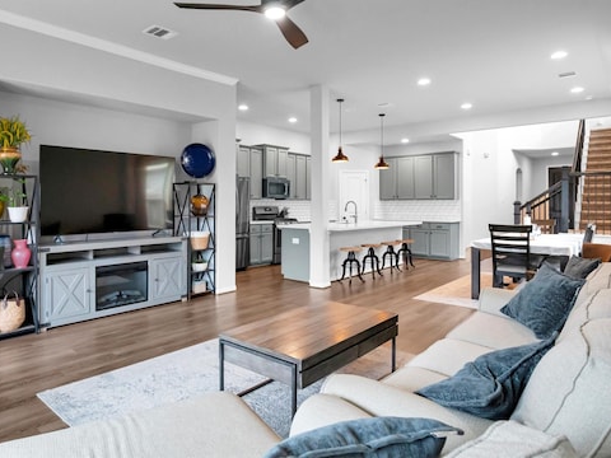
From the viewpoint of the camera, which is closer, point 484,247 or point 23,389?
point 23,389

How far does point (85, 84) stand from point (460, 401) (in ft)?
14.8

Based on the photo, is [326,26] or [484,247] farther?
[484,247]

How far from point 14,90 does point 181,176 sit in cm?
227

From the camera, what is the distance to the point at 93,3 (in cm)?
361

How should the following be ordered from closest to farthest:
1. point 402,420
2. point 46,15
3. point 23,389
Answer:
point 402,420 → point 23,389 → point 46,15

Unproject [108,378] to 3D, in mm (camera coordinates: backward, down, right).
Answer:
(-3046, 1057, -1391)

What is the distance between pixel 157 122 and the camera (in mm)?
5717

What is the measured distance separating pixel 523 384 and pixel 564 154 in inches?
564

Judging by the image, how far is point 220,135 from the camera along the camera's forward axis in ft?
18.9

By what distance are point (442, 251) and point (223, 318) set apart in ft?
21.4

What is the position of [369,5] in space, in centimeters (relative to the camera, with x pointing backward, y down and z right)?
(-385, -191, 54)

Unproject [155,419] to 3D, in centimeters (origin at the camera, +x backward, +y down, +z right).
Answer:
(-158, 69, -54)

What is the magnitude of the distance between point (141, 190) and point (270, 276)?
113 inches

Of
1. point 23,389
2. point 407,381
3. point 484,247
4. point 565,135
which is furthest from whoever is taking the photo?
point 565,135

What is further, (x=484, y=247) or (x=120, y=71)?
(x=484, y=247)

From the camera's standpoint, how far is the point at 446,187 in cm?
1006

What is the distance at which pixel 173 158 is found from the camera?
18.6 ft

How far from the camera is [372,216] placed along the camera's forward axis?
445 inches

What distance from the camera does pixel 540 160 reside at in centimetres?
1506

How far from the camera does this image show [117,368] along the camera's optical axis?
3239 millimetres

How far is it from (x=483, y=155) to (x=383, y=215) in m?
2.93

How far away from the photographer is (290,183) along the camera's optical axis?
9.44 m
